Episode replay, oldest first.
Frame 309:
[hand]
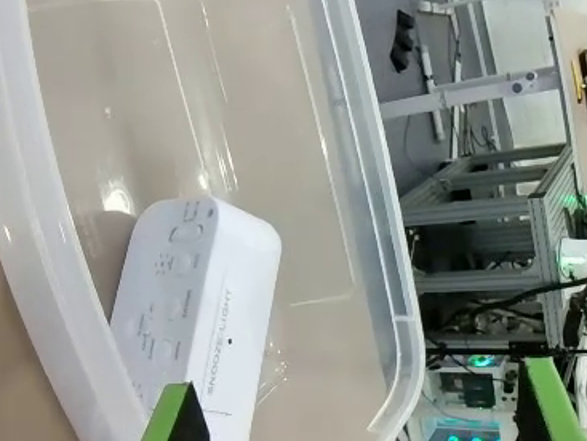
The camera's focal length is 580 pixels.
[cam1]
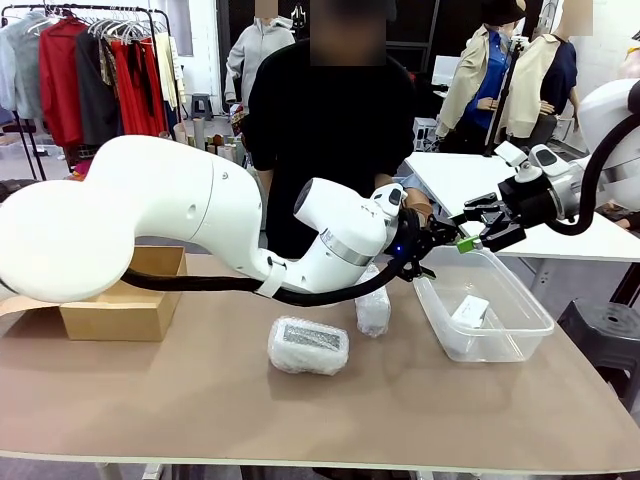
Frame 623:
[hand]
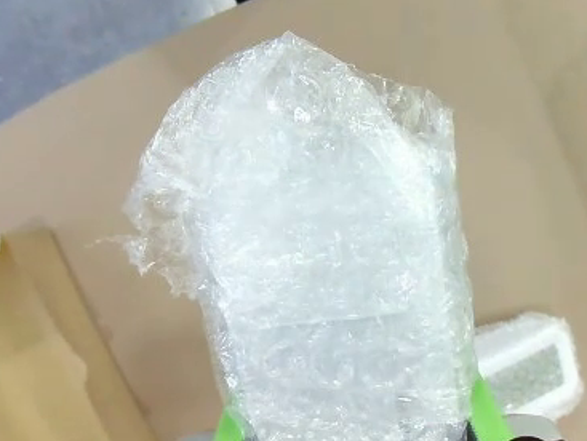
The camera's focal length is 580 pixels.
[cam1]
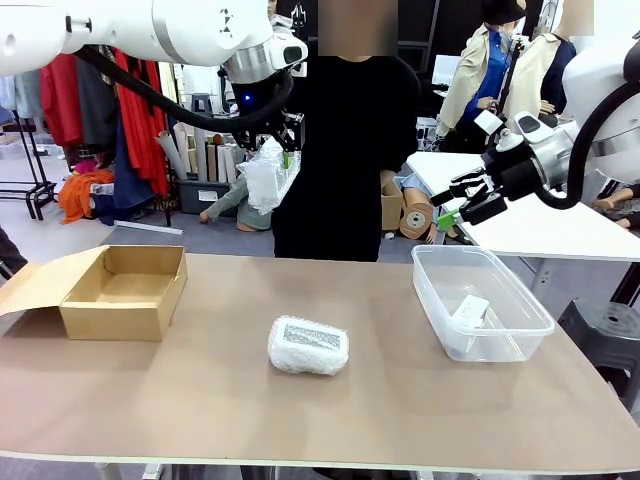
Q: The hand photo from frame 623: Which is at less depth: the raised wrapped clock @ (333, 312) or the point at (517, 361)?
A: the raised wrapped clock @ (333, 312)
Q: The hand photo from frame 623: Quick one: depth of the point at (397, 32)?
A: 49.0 cm
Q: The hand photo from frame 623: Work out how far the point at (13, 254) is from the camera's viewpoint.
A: 42.4 cm
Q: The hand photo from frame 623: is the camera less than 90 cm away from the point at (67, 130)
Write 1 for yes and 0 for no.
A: 1
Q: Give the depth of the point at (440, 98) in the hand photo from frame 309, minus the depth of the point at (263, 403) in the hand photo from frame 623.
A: 183.1 cm
